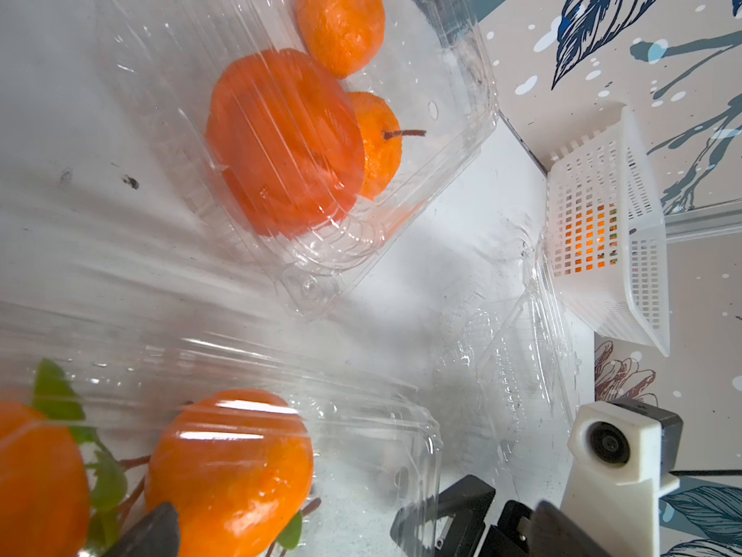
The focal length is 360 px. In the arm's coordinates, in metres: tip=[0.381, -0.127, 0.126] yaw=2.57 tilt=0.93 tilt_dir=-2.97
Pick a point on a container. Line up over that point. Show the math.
Container: pixel (433, 38)
Where the gripper would land: (253, 473)
Gap right in the image ~ 0.215 m
Gap up in the image ~ 0.327 m
Image right, in the arm's axes = (cos(yaw), sin(yaw)) = (cos(2.57), sin(2.57)) = (-0.841, 0.541)
Image up, in the arm's axes = (-sin(yaw), cos(yaw)) = (-0.541, -0.841)
Move = gap right * image right + gap up * image up = 0.215 * (-0.841, 0.541) + 0.327 * (-0.541, -0.841) = (-0.358, -0.159) m
Goal = tip + move = (0.381, -0.127) + (-0.358, -0.159) = (0.023, -0.286) m
Length of the move = sqrt((-0.358)**2 + (-0.159)**2) = 0.392 m
Lined up before the move (within 0.02 m)? 0.392 >= 0.02, so no
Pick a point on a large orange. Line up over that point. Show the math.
Large orange: pixel (284, 135)
Where the gripper would land: (253, 473)
Gap right in the image ~ 0.009 m
Gap up in the image ~ 0.125 m
Image right, in the arm's axes = (cos(yaw), sin(yaw)) = (cos(2.57), sin(2.57)) = (-0.841, 0.541)
Image up, in the arm's axes = (-sin(yaw), cos(yaw)) = (-0.541, -0.841)
Move = gap right * image right + gap up * image up = 0.009 * (-0.841, 0.541) + 0.125 * (-0.541, -0.841) = (-0.075, -0.100) m
Goal = tip + move = (0.381, -0.127) + (-0.075, -0.100) = (0.306, -0.227) m
Length of the move = sqrt((-0.075)**2 + (-0.100)**2) = 0.125 m
Lined up before the move (within 0.02 m)? 0.125 >= 0.02, so no
